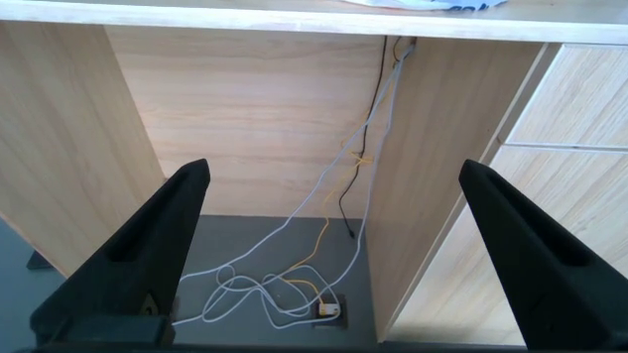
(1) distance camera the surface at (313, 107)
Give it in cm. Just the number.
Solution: 99
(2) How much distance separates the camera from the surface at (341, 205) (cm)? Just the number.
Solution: 129
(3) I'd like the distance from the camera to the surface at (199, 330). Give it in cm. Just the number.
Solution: 108
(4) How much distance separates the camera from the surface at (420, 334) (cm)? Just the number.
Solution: 93
